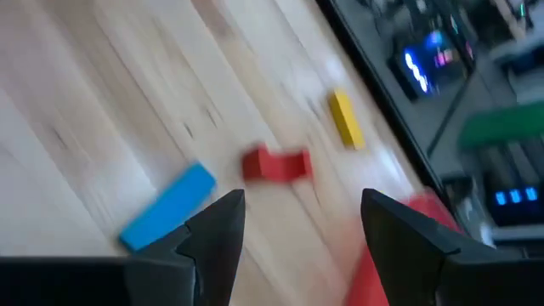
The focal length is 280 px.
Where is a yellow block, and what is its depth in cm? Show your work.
Pixel: (338, 99)
Edges: (334, 90), (356, 149)
Apparent size = sqrt((356 - 334)**2 + (149 - 90)**2) = 63 px
Actual size ~ 8.3 cm
Distance from the camera = focal length * actual size / apparent size = 280 * 8.3 / 63 = 36.9 cm
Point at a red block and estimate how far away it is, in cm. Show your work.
Pixel: (282, 168)
Edges: (242, 162), (310, 165)
Apparent size = sqrt((310 - 242)**2 + (165 - 162)**2) = 68 px
Actual size ~ 6.6 cm
Distance from the camera = focal length * actual size / apparent size = 280 * 6.6 / 68 = 27.2 cm
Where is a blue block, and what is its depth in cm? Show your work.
Pixel: (180, 200)
Edges: (130, 248), (208, 173)
Apparent size = sqrt((208 - 130)**2 + (248 - 173)**2) = 108 px
Actual size ~ 7.5 cm
Distance from the camera = focal length * actual size / apparent size = 280 * 7.5 / 108 = 19.4 cm
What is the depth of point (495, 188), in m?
2.60
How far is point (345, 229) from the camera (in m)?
0.32
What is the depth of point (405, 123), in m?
0.45
